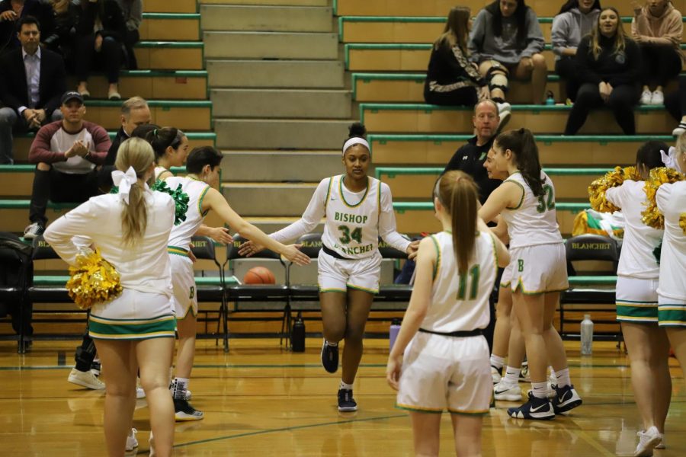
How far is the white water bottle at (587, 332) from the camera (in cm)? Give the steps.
Edge pixels: (586, 314), (586, 355)
Physical size ≈ 36.5 cm
Size in the image = 355 - 314 = 41 px
Focal length ≈ 1880 px
Depth = focal length · physical size / size in the image = 1880 · 36.5 / 41 = 1673.7 cm
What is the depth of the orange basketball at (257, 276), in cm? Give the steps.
Edge pixels: (243, 279), (275, 278)
Physical size ≈ 30.3 cm
Size in the image = √((275 - 243)² + (279 - 278)²) = 32 px
Depth = focal length · physical size / size in the image = 1880 · 30.3 / 32 = 1780.1 cm
